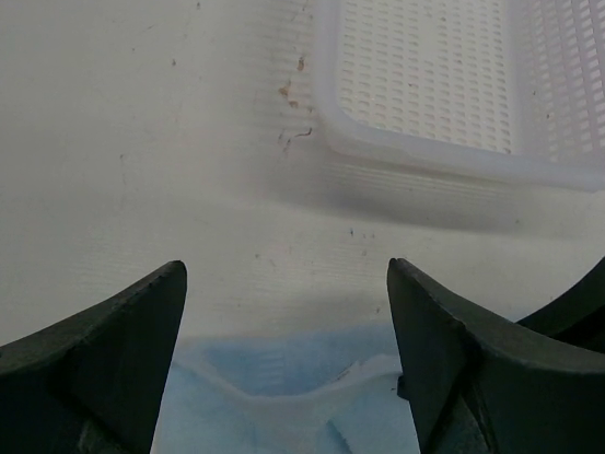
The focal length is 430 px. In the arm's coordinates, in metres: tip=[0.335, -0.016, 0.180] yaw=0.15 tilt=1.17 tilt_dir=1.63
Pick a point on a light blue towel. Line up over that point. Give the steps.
Light blue towel: pixel (312, 393)
Going straight down, the gripper lands at: (244, 301)
Offset right in the image ≈ 0.047 m
Offset up in the image ≈ -0.061 m
Image right, in the arm's axes = (cos(yaw), sin(yaw)) = (cos(0.15), sin(0.15)) = (0.989, 0.149)
Image up, in the arm's axes = (-sin(yaw), cos(yaw)) = (-0.149, 0.989)
Move = offset right × image right + offset up × image up = 0.047 × (0.989, 0.149) + (-0.061) × (-0.149, 0.989) = (0.056, -0.053) m
Target = tip + move = (0.335, -0.016) + (0.056, -0.053) = (0.391, -0.069) m
Length of the move = √(0.056² + (-0.053)²) = 0.077 m
Already lined up (within 0.02 m)? 0.077 ≥ 0.02, so no
